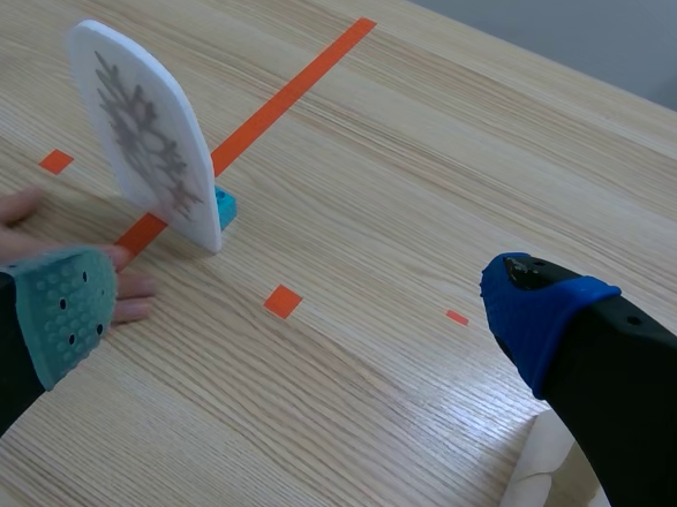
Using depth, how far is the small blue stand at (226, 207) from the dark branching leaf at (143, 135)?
8.2 cm
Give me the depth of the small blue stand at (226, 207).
31.9 cm
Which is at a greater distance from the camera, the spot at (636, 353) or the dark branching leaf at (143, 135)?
the dark branching leaf at (143, 135)
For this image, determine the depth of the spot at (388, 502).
24.6 cm
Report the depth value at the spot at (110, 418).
25.4 cm
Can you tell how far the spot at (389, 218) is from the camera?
34.8 cm
